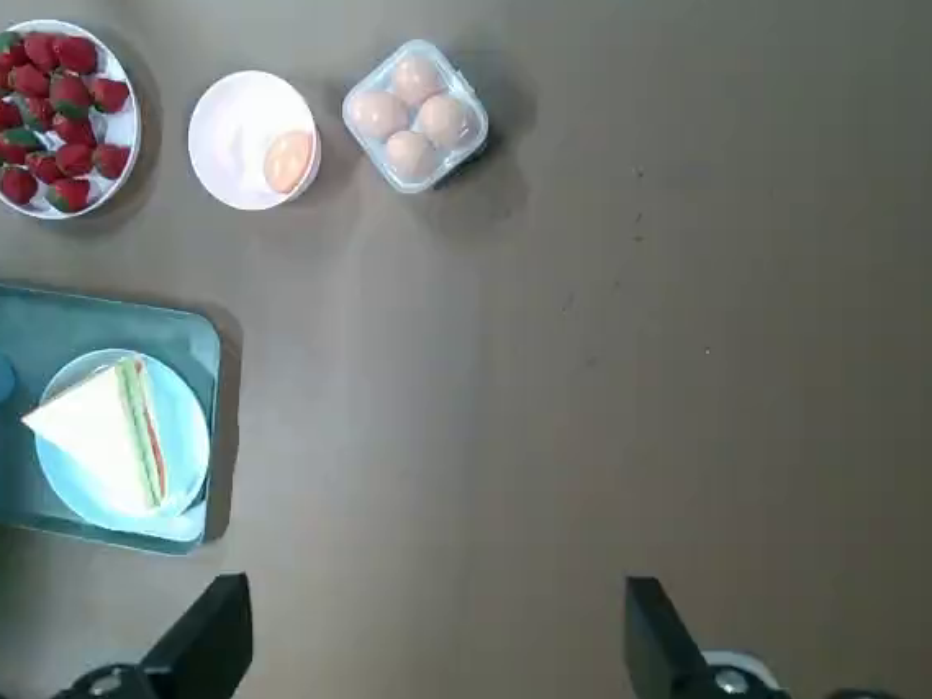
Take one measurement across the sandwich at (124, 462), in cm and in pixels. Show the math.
True size ~ 13.4 cm
Endpoints: (79, 384), (152, 510)
Size in the image = sqrt((152 - 79)**2 + (510 - 384)**2) = 146 px
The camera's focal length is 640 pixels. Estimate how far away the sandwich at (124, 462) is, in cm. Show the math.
Depth = focal length * true size / size in the image = 640 * 13.4 / 146 = 58.7 cm
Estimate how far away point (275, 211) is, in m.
0.601
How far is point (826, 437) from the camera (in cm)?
56.6
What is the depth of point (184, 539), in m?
0.641
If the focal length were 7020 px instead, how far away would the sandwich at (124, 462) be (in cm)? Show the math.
Depth = focal length * true size / size in the image = 7020 * 13.4 / 146 = 644.3 cm
